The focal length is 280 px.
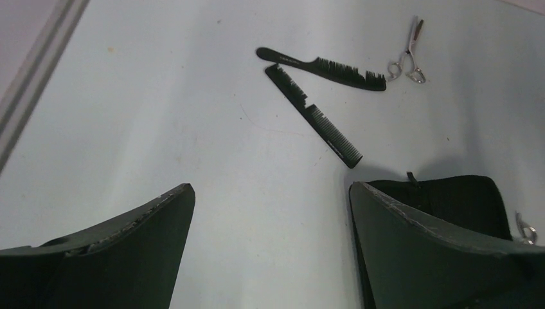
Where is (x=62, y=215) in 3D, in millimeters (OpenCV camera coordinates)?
(-224, 64, 288)

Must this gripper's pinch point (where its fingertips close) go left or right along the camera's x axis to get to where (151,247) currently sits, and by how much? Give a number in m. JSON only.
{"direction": "left", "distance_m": 0.043}

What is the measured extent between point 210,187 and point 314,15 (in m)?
0.322

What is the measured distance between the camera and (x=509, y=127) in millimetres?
462

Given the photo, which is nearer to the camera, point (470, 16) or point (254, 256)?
point (254, 256)

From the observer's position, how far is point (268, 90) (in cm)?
38.6

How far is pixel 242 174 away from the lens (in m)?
0.342

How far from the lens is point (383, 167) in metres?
0.387

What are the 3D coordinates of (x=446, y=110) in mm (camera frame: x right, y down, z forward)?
(279, -72, 445)

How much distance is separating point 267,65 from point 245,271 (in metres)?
0.275

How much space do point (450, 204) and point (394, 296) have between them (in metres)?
0.331

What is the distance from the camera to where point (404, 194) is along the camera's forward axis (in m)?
0.366

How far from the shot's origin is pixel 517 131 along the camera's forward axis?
46.3cm

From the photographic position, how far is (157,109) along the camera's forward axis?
1.133 feet

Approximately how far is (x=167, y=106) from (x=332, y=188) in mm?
236

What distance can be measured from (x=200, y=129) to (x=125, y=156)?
91 millimetres

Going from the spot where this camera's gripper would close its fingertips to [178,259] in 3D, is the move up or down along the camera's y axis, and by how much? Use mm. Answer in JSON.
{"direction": "down", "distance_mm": 30}

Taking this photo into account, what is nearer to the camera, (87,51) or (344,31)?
(87,51)

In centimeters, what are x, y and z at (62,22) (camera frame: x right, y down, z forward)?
(-30.4, -19.0, 39.2)

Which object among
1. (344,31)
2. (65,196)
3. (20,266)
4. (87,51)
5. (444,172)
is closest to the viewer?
(20,266)

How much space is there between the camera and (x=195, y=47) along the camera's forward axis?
384 millimetres

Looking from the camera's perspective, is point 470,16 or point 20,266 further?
point 470,16

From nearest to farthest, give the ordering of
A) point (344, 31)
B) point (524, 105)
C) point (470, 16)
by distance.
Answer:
point (344, 31) → point (524, 105) → point (470, 16)

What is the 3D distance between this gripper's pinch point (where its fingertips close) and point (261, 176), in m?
0.198

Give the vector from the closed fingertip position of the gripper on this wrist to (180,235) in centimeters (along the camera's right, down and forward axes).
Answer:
(-4.3, 1.9, -2.0)

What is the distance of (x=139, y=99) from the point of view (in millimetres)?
344
